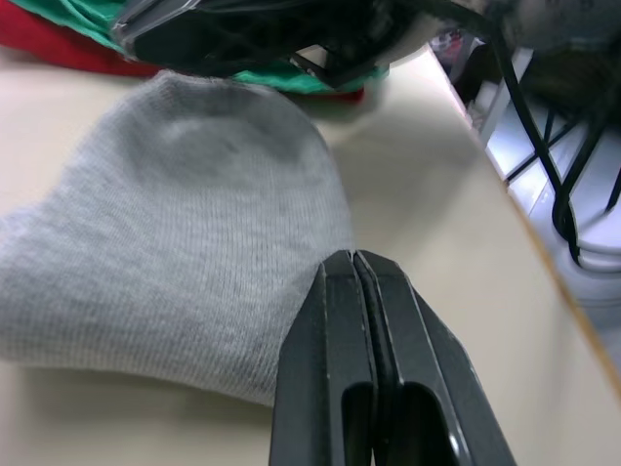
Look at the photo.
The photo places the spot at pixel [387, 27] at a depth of 13 centimeters.
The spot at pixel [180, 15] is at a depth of 9 centimeters.
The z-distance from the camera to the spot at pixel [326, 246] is 10 centimeters.
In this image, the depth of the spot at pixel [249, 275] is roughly 9 centimeters.
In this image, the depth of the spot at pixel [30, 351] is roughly 7 centimeters.
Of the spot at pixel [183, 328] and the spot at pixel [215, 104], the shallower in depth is the spot at pixel [183, 328].
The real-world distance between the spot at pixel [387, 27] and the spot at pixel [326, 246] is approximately 8 centimeters.
